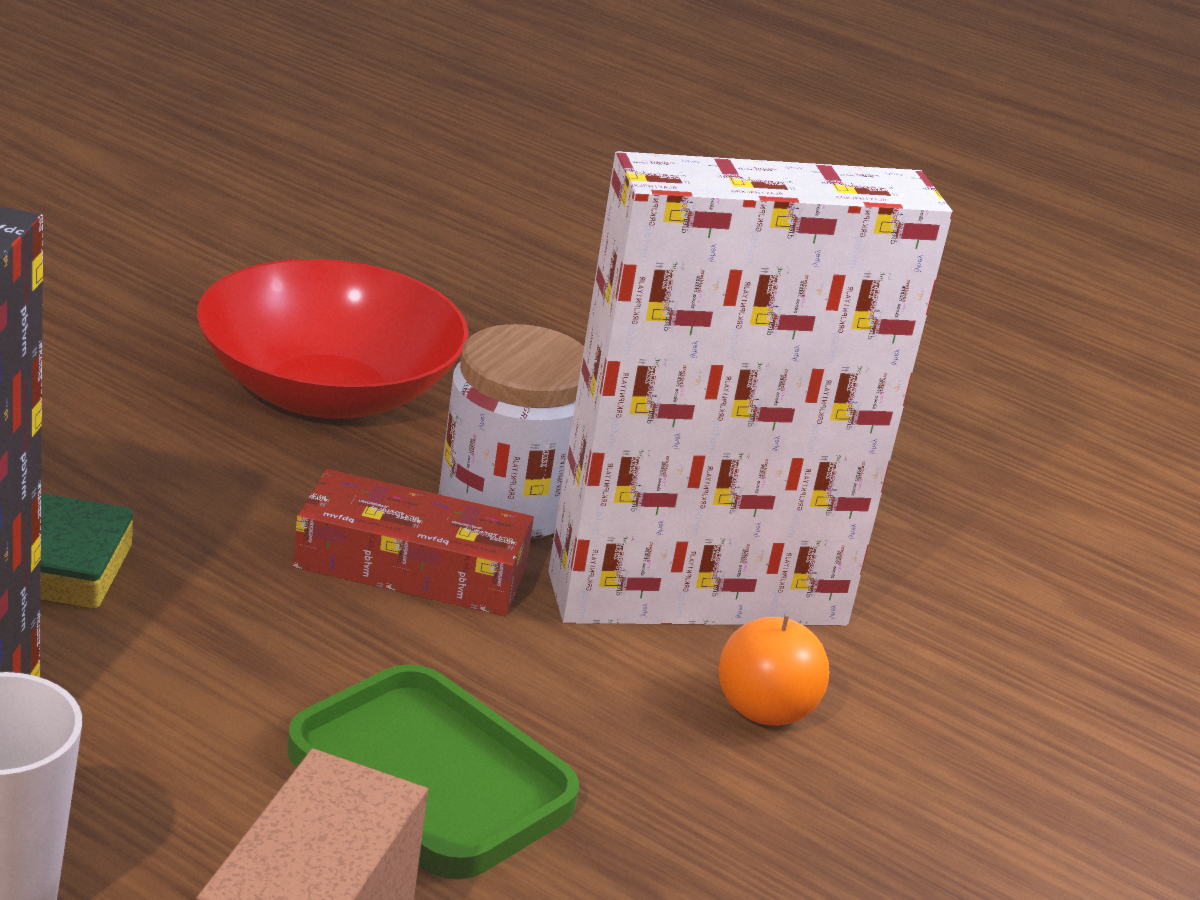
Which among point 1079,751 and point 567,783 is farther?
point 1079,751

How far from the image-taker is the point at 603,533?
3.868 feet

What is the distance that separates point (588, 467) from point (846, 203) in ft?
0.676

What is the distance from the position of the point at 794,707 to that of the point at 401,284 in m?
0.482

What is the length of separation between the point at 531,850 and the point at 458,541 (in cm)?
22.5

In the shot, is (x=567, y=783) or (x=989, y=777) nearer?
(x=567, y=783)

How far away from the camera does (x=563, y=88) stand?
1.958m

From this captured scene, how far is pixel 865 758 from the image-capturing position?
3.742 feet

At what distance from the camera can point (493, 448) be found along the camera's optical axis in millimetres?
1238

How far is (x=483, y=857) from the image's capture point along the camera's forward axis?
1011 millimetres

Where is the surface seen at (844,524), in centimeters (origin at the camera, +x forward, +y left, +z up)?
(120.8, -14.4, -4.4)

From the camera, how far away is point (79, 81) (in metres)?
1.802

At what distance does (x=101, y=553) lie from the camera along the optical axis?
1158 millimetres

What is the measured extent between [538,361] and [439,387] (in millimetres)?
197

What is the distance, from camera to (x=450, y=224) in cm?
166.0

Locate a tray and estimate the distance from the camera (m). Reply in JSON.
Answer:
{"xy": [449, 756], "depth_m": 1.086}

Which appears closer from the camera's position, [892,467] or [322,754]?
[322,754]

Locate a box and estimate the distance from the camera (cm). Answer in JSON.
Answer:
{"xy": [741, 387], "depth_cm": 114.4}

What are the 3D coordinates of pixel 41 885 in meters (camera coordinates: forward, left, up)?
(0.918, 0.249, -0.195)
